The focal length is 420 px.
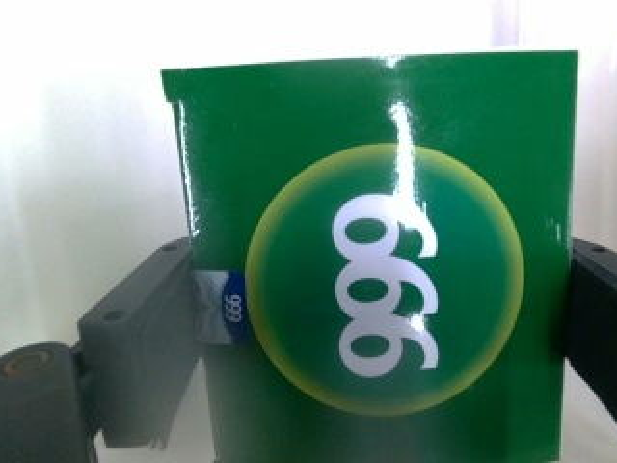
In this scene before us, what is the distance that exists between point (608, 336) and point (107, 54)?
0.707 ft

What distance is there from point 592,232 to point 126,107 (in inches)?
9.08

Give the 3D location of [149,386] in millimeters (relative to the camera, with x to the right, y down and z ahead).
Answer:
(-26, 26, 71)

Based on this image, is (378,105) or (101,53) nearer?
(378,105)

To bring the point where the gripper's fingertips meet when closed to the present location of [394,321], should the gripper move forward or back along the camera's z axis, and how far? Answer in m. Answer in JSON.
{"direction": "back", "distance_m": 0.031}

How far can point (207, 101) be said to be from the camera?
7.8 centimetres

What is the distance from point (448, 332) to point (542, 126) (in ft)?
0.140

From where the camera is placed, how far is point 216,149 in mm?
80

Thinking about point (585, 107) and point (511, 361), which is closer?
point (511, 361)

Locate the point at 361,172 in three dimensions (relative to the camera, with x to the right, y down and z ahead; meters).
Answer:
(0.010, -0.011, 0.077)

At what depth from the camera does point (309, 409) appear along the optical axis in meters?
0.086

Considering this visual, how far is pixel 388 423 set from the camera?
85 mm

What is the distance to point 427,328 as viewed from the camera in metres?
0.081

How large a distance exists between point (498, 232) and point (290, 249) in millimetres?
40

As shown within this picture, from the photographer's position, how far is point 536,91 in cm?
7.3

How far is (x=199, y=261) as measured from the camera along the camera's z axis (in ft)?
0.278

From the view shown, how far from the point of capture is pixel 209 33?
19.4cm

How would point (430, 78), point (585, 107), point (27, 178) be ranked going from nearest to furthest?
point (430, 78) → point (585, 107) → point (27, 178)

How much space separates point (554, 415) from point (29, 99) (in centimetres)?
23.8

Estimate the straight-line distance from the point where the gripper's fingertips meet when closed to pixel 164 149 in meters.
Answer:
0.131

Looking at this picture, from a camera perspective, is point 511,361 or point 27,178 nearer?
point 511,361

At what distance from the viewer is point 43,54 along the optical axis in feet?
0.651

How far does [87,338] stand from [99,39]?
176mm

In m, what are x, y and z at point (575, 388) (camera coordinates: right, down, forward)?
(0.140, 0.082, 0.208)

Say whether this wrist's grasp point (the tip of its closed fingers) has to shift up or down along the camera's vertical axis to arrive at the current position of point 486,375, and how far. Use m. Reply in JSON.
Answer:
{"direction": "down", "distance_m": 0.023}

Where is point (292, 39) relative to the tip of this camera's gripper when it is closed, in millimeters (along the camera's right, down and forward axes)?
(-24, -95, 82)

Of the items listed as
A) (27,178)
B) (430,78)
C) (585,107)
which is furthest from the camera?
(27,178)
